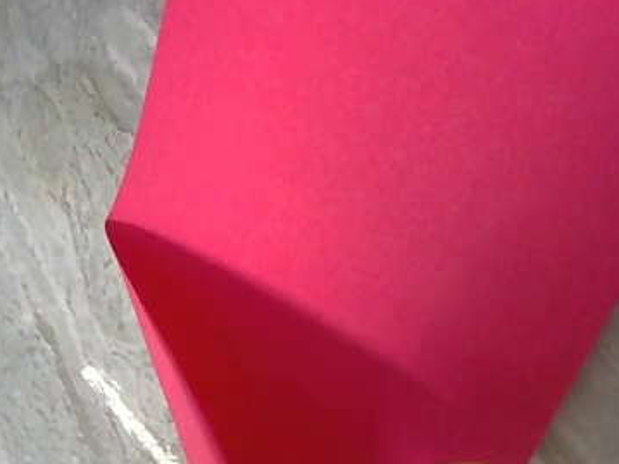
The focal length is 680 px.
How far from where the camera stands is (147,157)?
0.499 feet

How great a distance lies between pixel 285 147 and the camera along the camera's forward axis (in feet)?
0.428

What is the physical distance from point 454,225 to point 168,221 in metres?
0.067

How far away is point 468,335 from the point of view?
111mm

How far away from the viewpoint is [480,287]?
109 millimetres

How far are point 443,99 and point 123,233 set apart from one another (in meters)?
0.082

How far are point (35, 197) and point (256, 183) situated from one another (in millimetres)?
76

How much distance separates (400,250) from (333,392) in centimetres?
3.1

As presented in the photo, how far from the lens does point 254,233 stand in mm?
137

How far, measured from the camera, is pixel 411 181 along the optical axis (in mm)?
115

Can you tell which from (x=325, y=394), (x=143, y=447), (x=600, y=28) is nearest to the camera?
(x=600, y=28)

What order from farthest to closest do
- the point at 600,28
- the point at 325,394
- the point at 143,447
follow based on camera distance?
the point at 143,447, the point at 325,394, the point at 600,28

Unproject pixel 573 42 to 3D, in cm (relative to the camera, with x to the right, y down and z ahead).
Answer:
(3.9, -2.8, 9.8)

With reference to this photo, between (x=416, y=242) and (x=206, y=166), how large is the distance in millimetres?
51

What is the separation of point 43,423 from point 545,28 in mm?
159

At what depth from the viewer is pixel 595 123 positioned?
0.319 feet

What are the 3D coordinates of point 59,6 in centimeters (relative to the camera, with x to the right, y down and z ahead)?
(-6.3, -5.6, 17.0)

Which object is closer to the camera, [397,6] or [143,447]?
[397,6]

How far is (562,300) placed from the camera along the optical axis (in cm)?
10.2

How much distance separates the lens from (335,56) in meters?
0.123

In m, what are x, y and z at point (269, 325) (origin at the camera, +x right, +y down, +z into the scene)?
(-0.008, 0.019, 0.136)

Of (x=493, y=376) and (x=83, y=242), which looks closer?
(x=493, y=376)

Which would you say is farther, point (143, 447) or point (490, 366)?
point (143, 447)
